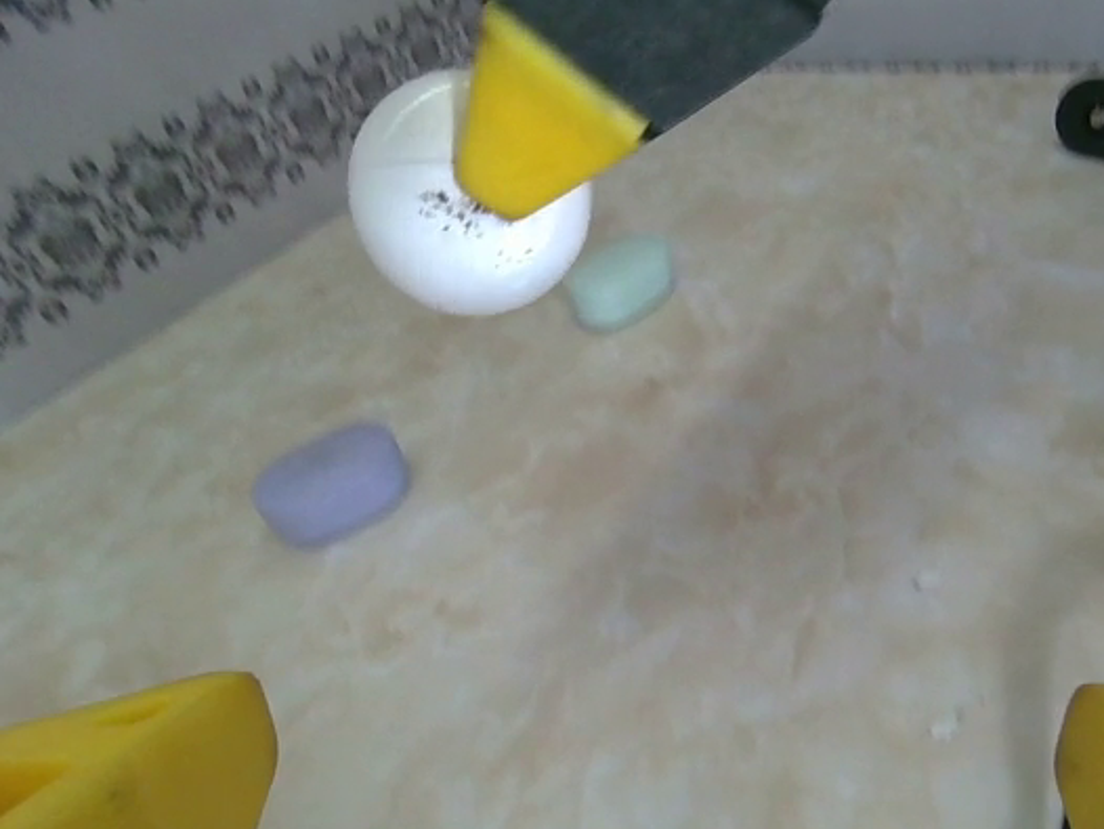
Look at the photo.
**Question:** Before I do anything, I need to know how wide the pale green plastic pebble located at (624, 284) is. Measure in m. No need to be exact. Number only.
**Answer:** 0.06

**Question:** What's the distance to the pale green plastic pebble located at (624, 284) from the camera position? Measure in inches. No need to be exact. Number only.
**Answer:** 16

